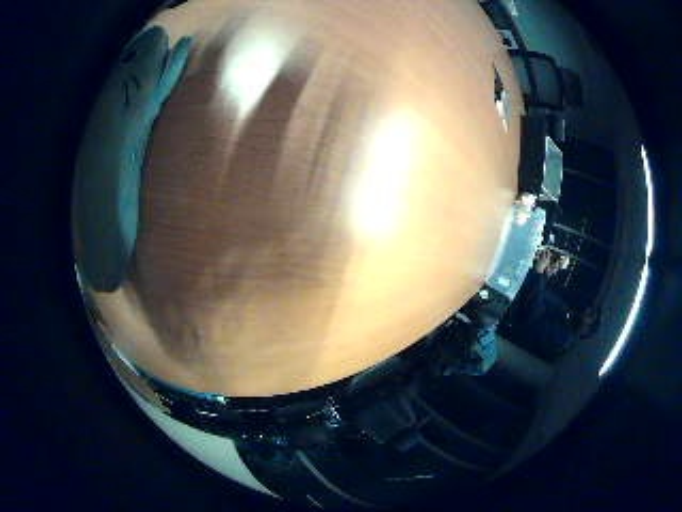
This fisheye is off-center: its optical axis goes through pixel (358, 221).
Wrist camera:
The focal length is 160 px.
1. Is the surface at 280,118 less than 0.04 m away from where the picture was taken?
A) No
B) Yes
A
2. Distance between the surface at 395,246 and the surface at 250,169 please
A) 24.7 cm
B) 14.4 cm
B
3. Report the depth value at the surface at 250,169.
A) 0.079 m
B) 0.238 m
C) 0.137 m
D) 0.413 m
A
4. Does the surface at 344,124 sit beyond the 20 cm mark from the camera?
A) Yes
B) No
B
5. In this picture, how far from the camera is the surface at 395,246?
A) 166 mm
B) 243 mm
A
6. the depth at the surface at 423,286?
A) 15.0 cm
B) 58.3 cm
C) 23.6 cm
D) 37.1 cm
C
